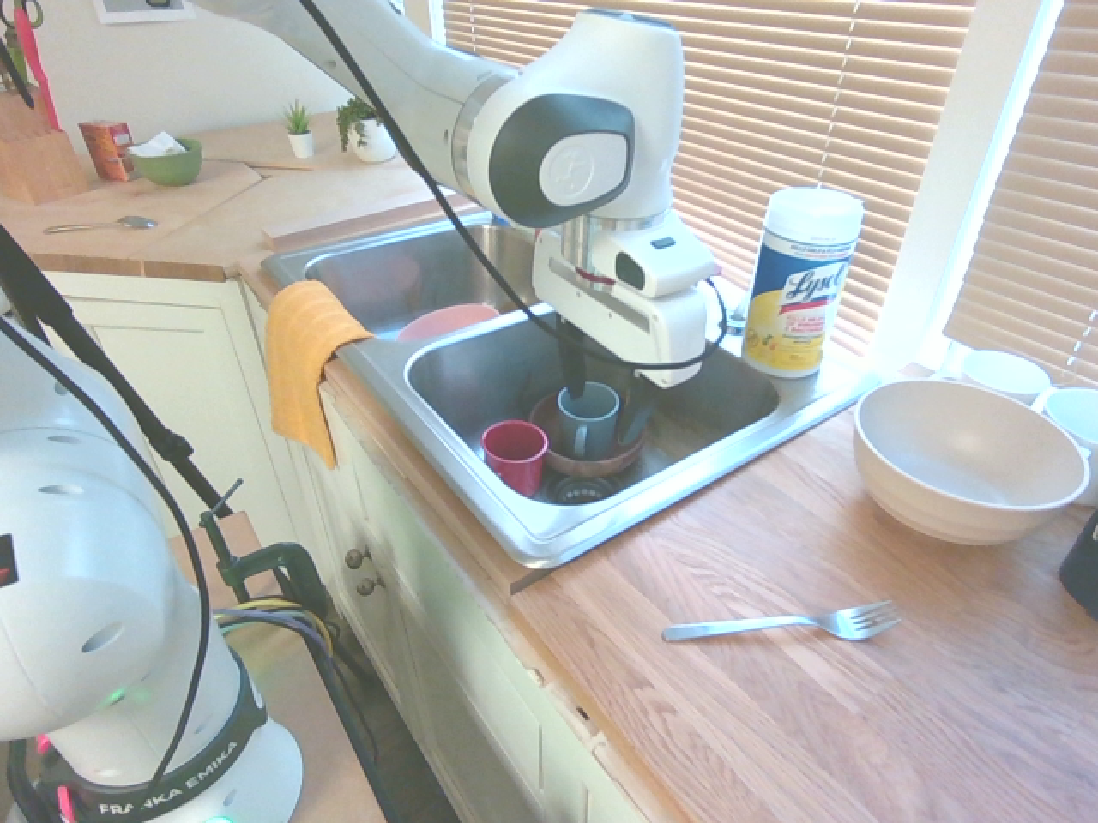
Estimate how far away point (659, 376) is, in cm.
54.1
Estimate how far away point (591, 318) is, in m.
0.596
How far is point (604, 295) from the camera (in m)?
0.572
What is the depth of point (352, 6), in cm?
41.3
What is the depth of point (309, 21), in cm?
39.6
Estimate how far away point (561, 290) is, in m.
0.621
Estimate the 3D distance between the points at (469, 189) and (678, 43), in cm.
16.9
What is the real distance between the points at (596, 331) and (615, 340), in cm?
2.7
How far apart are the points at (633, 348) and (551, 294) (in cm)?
12.1
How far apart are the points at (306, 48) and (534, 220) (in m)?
0.171
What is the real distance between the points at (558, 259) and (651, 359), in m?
0.139
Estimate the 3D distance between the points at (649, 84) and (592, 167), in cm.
7.2
